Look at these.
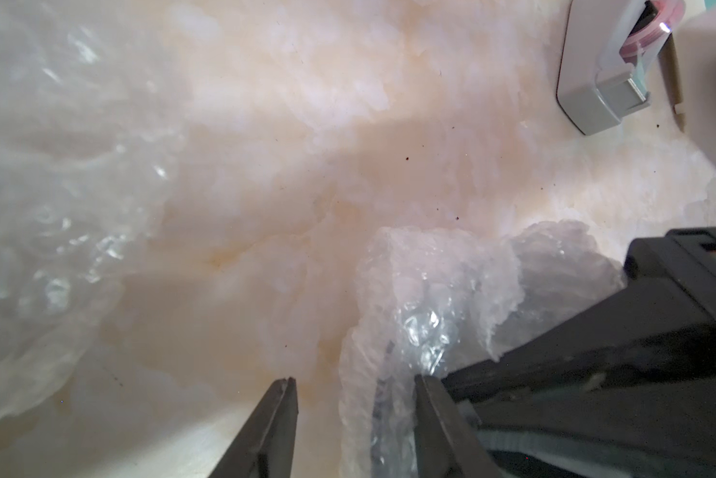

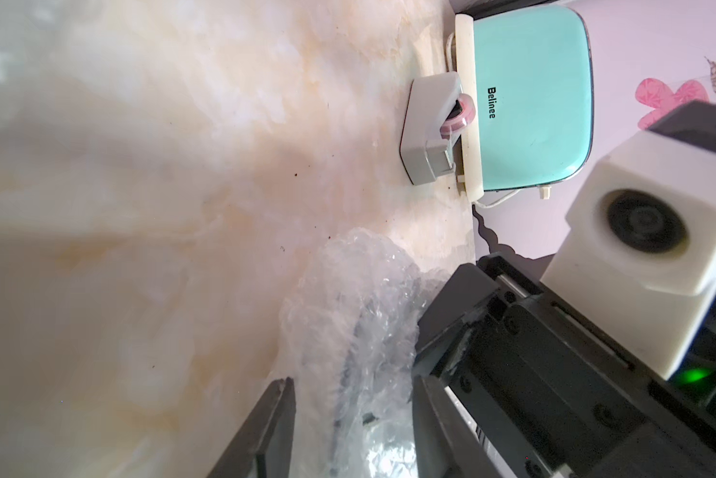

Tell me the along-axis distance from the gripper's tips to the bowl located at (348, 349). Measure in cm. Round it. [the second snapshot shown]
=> about 2 cm
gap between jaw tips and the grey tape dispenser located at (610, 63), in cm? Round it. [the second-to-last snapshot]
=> about 28 cm
